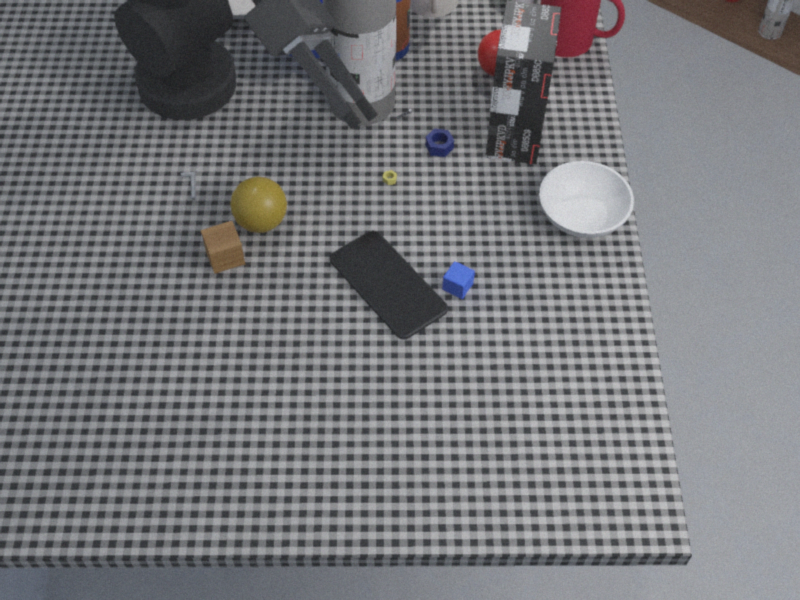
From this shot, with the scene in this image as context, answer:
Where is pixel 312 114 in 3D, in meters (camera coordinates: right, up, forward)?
(-0.115, 0.243, 1.420)

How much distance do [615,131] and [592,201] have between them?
0.422 ft

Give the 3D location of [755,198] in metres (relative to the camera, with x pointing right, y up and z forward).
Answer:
(0.731, 0.209, 2.229)

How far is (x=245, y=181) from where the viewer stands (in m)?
1.274

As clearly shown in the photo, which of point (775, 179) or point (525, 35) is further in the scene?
point (775, 179)

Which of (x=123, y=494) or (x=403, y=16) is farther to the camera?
(x=403, y=16)

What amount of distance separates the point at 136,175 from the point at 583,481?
66.6 centimetres

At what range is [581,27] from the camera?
4.735 feet

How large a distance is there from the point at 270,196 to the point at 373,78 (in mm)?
211

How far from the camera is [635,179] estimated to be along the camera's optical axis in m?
2.255

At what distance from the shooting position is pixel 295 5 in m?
1.145

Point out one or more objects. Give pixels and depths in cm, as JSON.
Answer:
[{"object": "nut", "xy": [439, 137], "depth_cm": 138.9}, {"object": "mug", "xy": [581, 25], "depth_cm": 144.0}]

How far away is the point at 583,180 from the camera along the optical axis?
134.1 cm

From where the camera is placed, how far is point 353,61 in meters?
1.318

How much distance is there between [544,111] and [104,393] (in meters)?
0.604

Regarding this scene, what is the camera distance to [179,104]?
1384mm

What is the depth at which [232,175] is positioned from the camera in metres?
1.359

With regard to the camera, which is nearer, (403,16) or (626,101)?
(403,16)
